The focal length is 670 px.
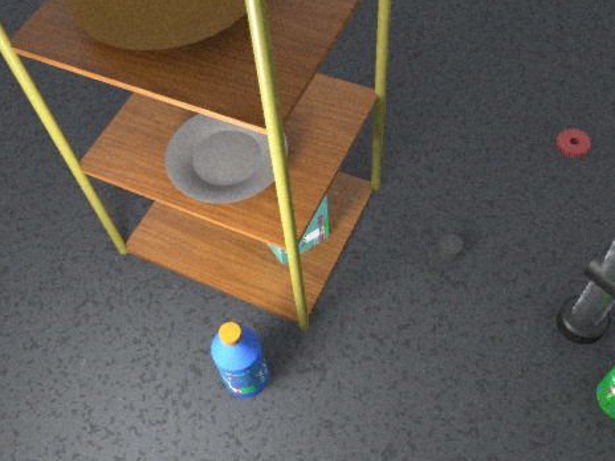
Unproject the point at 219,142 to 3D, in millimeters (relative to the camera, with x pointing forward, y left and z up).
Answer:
(979, 130, 129)

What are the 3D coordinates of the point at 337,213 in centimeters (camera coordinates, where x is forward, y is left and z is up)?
(118.8, -5.1, 2.9)

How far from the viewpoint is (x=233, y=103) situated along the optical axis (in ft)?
2.310

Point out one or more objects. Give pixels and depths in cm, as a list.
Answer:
- bottle [240, 359]: 91.9 cm

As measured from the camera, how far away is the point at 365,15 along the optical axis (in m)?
1.467

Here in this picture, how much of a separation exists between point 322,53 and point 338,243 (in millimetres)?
474

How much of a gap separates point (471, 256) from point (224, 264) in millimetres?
417

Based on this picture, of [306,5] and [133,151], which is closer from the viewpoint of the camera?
[306,5]

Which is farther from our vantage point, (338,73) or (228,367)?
(338,73)

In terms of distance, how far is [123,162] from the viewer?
3.200ft

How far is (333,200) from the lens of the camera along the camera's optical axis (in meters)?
1.204

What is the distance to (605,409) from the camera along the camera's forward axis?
38.60 inches

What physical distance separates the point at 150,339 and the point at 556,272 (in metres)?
0.674

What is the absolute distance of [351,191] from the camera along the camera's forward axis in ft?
3.976

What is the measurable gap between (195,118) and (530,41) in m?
0.769

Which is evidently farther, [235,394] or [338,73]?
[338,73]

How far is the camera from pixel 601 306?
96.4 cm

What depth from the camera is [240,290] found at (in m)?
1.117
